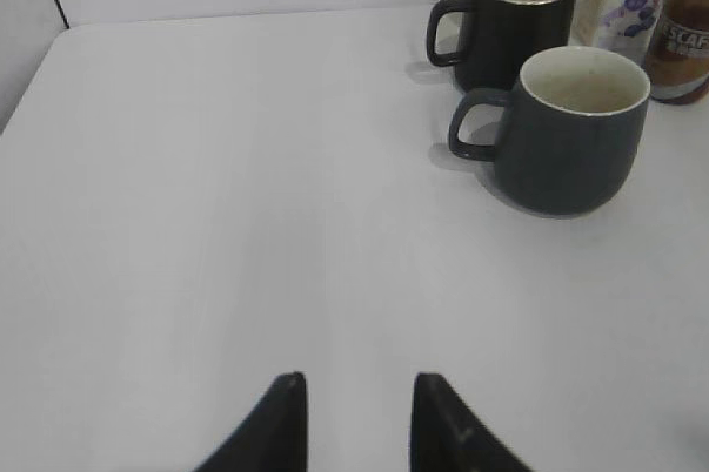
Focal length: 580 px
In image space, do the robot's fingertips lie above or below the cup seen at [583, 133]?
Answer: Below
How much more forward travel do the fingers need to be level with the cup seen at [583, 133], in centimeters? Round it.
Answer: About 25 centimeters
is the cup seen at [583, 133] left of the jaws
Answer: No
